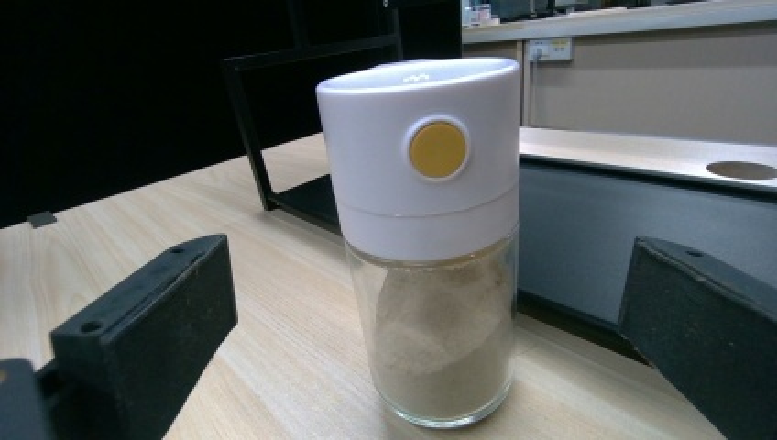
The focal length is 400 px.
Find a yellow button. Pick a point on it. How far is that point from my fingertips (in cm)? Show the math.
Where the fingertips would meet: at (419, 243), depth ≈ 11.2 cm
Yellow button: at (438, 145), depth ≈ 10.9 cm
Forward = object depth − fingertip depth = 10.9 − 11.2 = -0.3 cm
Right of the fingertips ≈ 0.5 cm
Down from the fingertips ≈ -2.7 cm
Straight-line distance = √(forward² + right² + down²) = √((-0.3)² + 0.5² + (-2.7)²) = 2.8 cm
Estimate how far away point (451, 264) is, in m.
0.129
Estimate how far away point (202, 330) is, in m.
0.077
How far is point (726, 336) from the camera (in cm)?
6.8
